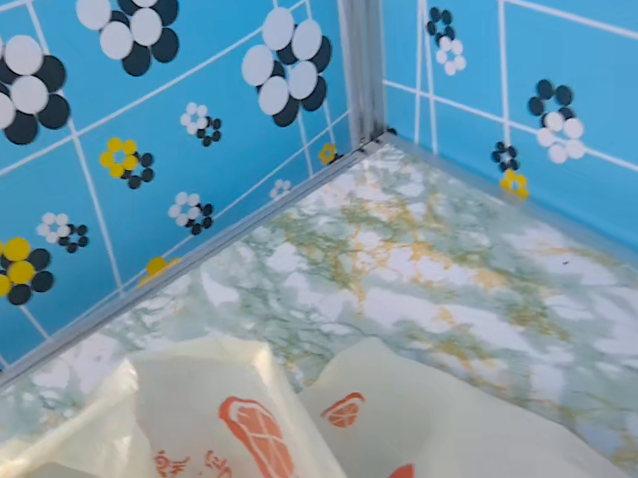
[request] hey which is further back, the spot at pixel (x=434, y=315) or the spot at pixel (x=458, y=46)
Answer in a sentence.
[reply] Comparing how far the spot at pixel (x=434, y=315) and the spot at pixel (x=458, y=46) are from the camera, the farther is the spot at pixel (x=458, y=46).
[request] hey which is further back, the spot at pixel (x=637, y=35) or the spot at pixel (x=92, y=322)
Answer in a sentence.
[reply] Comparing how far the spot at pixel (x=637, y=35) and the spot at pixel (x=92, y=322) are from the camera, the farther is the spot at pixel (x=92, y=322).
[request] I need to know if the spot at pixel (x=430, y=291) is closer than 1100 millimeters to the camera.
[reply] Yep
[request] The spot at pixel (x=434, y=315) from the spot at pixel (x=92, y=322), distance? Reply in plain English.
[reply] Straight-line distance, the spot at pixel (x=434, y=315) to the spot at pixel (x=92, y=322): 413 millimeters.
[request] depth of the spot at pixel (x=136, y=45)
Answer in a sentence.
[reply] The distance between the lens and the spot at pixel (x=136, y=45) is 604 millimeters.
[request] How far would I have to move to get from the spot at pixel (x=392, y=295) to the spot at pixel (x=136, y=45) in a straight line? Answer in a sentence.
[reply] The segment joining the spot at pixel (x=392, y=295) and the spot at pixel (x=136, y=45) has a length of 376 millimeters.
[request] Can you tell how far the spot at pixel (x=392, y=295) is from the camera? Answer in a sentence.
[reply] The photo places the spot at pixel (x=392, y=295) at a depth of 594 millimeters.
